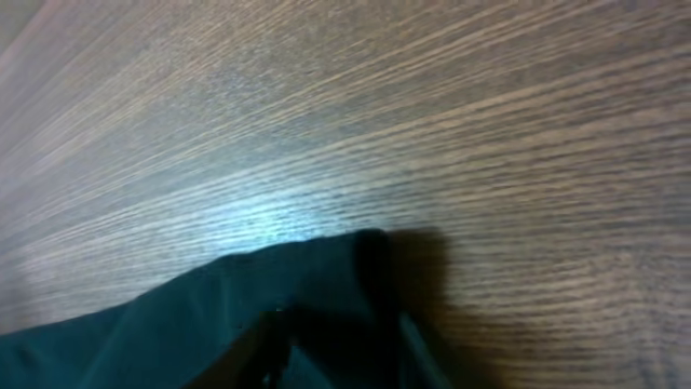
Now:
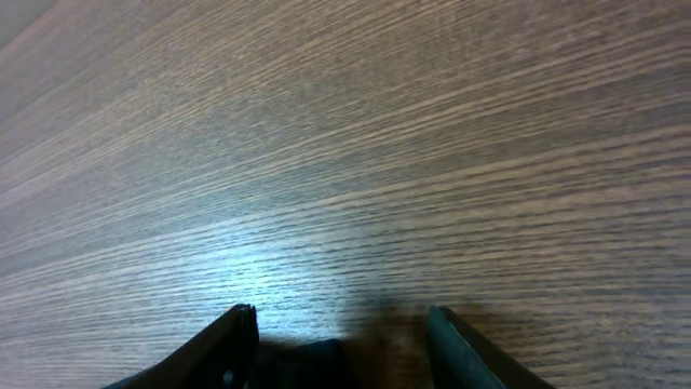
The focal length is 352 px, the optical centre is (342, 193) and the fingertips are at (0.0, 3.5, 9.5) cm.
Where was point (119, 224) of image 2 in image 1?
[138, 183]
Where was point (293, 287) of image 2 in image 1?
[301, 234]
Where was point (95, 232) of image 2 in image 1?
[118, 192]
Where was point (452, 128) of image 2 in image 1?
[462, 59]
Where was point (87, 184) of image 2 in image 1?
[109, 147]
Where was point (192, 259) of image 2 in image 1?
[206, 212]
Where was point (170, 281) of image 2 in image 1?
[186, 234]
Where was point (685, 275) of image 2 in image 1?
out of view
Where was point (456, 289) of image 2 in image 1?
[464, 228]
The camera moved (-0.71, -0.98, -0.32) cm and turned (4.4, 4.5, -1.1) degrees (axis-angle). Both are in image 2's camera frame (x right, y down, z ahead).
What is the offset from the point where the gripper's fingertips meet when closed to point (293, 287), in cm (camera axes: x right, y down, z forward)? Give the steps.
Match in image 1: (301, 234)
Lens distortion: small
With the camera's turn undone = (301, 234) rotated by (-4.4, -4.5, 1.1) degrees = (271, 261)
Parallax in y = 261 − 287 = -26 px
Pixels from centre = 261 − 193 = 68 px
Depth = (focal length × move down − pixels from centre × move ahead) ÷ parallax = (352 × (-0.98) − 68 × (-0.32)) ÷ (-26) = (-344.96 − (-21.76)) ÷ (-26) = -323.2 ÷ (-26) = 12.4 cm
Right of the camera = (x − centre x) × depth ÷ focal length = (293 − 342) × 12.4 ÷ 352 = -1.7 cm
Down from the camera = (y − centre y) × depth ÷ focal length = (287 − 193) × 12.4 ÷ 352 = 3.3 cm
From the fingertips = (right, down, depth) − fingertips = (-1.7, 3.3, 12.4) − (0.0, 3.5, 9.5) = (-1.7, -0.2, 2.9) cm
If I closed now, would that point be between the fingertips? no
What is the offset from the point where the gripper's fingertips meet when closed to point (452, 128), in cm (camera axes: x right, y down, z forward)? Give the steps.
Match in image 1: (462, 59)
Lens distortion: small
With the camera's turn undone = (462, 59) rotated by (-4.4, -4.5, 1.1) degrees = (431, 94)
Parallax in y = 94 − 128 = -34 px
Pixels from centre = 94 − 193 = -99 px
Depth = (focal length × move down − pixels from centre × move ahead) ÷ parallax = (352 × (-0.98) − (-99) × (-0.32)) ÷ (-34) = (-344.96 − 31.68) ÷ (-34) = -376.64 ÷ (-34) = 11.1 cm
Right of the camera = (x − centre x) × depth ÷ focal length = (452 − 342) × 11.1 ÷ 352 = 3.5 cm
Down from the camera = (y − centre y) × depth ÷ focal length = (128 − 193) × 11.1 ÷ 352 = -2.0 cm
From the fingertips = (right, down, depth) − fingertips = (3.5, -2.0, 11.1) − (0.0, 3.5, 9.5) = (3.5, -5.5, 1.6) cm
If I closed now, would that point be between the fingertips? no
